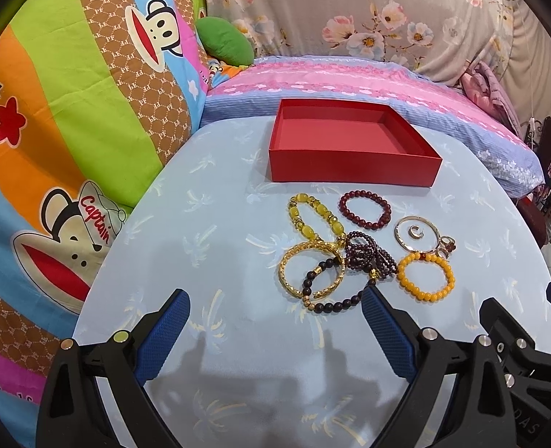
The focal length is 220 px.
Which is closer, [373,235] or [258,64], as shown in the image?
[373,235]

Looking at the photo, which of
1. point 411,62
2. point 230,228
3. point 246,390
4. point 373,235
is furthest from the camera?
point 411,62

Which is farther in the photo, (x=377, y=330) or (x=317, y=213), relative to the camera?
(x=317, y=213)

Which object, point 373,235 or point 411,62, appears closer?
point 373,235

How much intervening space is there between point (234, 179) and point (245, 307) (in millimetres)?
190

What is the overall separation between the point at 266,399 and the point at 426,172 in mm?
324

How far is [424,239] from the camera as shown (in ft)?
0.71

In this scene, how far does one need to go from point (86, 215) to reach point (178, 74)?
1.155 feet

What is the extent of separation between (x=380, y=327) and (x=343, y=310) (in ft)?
0.30

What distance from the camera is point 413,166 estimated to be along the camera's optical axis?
25.0 centimetres

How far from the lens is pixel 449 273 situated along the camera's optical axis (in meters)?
0.18

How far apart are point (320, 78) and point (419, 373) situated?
0.80 meters

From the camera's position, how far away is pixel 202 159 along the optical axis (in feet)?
1.18

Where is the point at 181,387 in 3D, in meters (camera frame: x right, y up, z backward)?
(-0.076, -0.133, -0.133)

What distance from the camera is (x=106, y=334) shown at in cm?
15.9

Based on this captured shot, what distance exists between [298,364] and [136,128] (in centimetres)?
40.0

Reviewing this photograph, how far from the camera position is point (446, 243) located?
203 millimetres

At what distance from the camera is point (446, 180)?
0.28 m

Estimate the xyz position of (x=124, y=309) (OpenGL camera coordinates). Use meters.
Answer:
(-0.157, -0.089, -0.181)

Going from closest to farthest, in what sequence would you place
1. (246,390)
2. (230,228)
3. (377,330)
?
1. (377,330)
2. (246,390)
3. (230,228)

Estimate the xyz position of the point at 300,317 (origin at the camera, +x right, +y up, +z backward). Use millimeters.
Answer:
(21, -78, -175)

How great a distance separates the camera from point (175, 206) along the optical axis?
28.2 centimetres

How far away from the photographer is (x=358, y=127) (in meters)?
0.41
